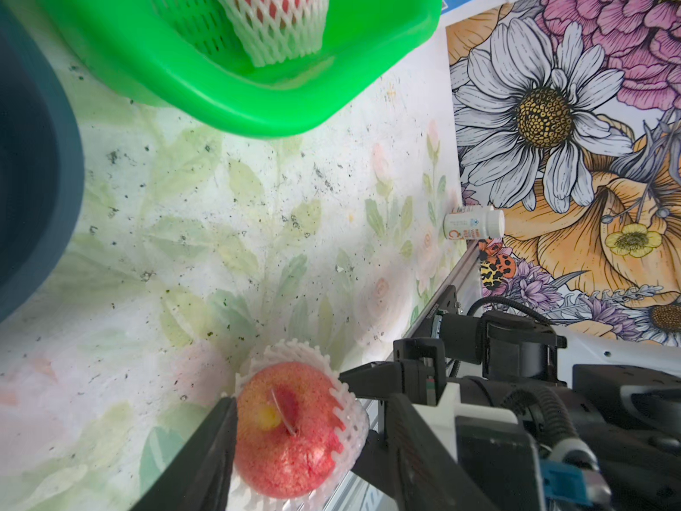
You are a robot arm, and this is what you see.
Comparing the small white bottle located at (472, 223) and the apple located at (288, 422), the more distant object is the small white bottle.
Between the small white bottle located at (472, 223) and the apple located at (288, 422), the distance is 43.1 cm.
The width of the small white bottle located at (472, 223) is 5.3 cm.
